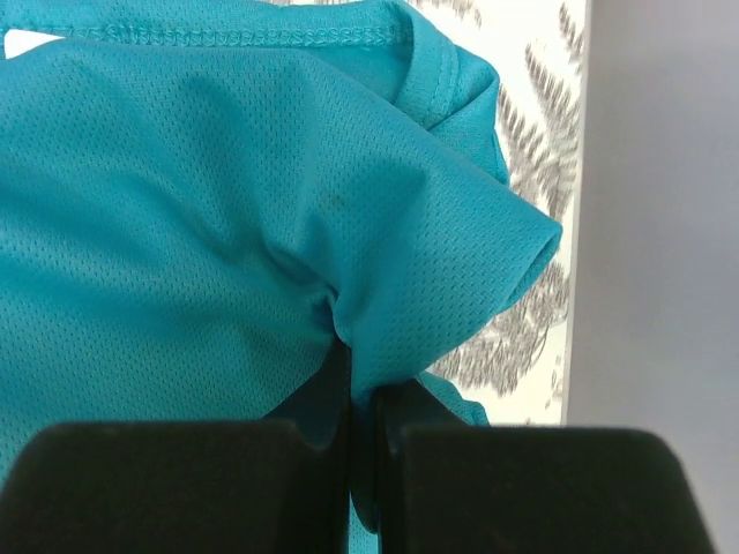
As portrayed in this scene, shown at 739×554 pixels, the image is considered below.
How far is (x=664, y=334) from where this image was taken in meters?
0.19

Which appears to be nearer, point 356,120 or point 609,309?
point 356,120

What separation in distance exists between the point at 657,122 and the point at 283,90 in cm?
15.2

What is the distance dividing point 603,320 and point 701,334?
4.1cm

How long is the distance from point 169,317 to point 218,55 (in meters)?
0.07

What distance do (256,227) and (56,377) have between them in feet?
0.22

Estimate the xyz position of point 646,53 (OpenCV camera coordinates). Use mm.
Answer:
(109, -90, 177)

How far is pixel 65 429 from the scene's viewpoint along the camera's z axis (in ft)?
0.11

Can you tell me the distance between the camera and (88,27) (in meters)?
0.12

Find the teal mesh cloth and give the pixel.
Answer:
(232, 207)

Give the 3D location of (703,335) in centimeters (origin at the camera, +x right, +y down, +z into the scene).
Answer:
(12.9, 2.1, 17.3)

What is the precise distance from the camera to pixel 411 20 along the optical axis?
0.12 meters

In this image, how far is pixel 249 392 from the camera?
13.4 centimetres

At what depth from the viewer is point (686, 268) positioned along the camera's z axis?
0.18 metres

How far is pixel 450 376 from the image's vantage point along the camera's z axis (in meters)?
0.18

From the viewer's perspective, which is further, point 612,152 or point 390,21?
point 612,152

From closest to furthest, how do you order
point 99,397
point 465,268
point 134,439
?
point 134,439 → point 465,268 → point 99,397

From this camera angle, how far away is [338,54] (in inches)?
5.02
